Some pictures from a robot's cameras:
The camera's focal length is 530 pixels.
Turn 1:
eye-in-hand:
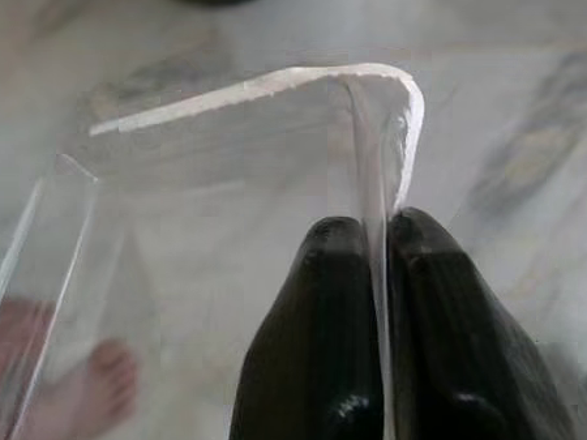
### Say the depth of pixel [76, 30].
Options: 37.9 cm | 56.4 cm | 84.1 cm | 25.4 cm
84.1 cm

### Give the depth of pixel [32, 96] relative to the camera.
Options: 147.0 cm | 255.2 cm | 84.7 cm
84.7 cm

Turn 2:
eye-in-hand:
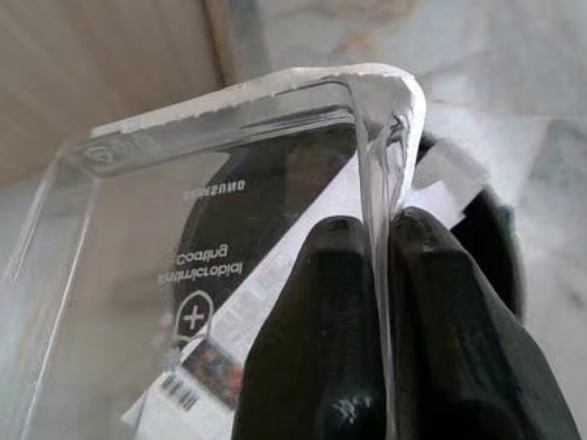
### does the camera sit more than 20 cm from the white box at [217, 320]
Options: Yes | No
No

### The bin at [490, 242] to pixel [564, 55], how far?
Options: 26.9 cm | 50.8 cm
50.8 cm

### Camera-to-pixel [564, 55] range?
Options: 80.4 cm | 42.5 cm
80.4 cm

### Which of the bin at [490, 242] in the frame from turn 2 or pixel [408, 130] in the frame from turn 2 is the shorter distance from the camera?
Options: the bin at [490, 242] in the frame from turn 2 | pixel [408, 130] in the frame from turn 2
pixel [408, 130] in the frame from turn 2

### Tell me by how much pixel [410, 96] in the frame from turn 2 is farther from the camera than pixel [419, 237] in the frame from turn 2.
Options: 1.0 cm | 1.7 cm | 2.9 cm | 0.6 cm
2.9 cm

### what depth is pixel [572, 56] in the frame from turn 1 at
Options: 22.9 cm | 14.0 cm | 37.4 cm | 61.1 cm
61.1 cm

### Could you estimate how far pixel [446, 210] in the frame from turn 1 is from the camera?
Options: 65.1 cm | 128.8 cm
65.1 cm

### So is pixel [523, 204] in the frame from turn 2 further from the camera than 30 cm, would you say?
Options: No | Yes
Yes

